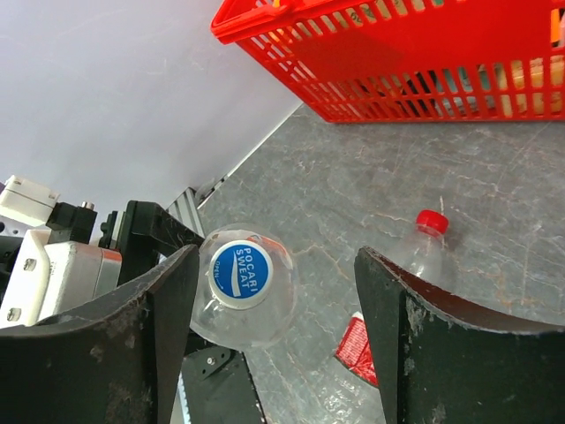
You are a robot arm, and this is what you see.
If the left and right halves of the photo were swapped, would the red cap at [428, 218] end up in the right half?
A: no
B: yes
A
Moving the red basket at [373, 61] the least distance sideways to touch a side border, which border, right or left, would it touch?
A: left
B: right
B
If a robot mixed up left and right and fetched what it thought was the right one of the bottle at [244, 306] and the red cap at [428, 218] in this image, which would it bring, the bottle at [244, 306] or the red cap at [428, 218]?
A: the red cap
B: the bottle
B
